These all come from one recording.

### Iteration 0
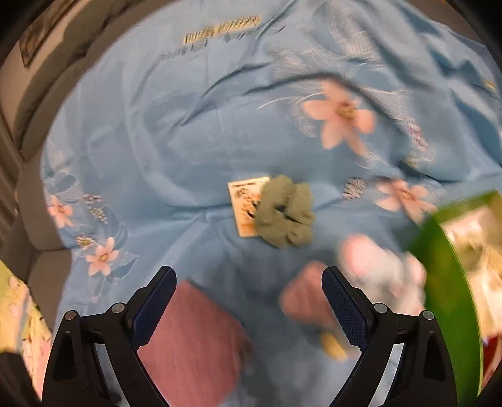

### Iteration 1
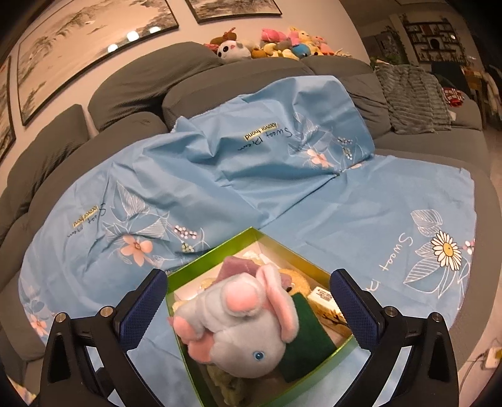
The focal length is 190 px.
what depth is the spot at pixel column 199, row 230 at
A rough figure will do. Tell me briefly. Close to 0.44 m.
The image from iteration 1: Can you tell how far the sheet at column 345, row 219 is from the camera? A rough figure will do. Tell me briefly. 0.37 m from the camera.
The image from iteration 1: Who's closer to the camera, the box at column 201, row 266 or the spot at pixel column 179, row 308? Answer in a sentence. The spot at pixel column 179, row 308 is the nearer one.
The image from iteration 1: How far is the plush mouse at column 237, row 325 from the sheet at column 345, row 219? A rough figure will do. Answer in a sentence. My estimate is 0.32 m.
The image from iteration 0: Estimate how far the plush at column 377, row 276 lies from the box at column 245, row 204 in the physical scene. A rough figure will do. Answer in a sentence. They're about 0.17 m apart.
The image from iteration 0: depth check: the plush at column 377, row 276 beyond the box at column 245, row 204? No
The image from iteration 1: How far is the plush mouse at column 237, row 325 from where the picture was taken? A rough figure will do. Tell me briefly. Estimated at 0.14 m.
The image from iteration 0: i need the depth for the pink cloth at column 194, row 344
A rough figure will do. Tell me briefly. Estimated at 0.17 m.
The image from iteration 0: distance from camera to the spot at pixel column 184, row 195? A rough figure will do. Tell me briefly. Approximately 0.27 m.
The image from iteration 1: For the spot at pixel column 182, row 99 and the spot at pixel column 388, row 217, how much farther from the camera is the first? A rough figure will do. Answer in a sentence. The spot at pixel column 182, row 99 is farther by 0.24 m.
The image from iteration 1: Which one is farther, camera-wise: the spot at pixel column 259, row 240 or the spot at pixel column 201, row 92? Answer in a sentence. The farther one is the spot at pixel column 201, row 92.
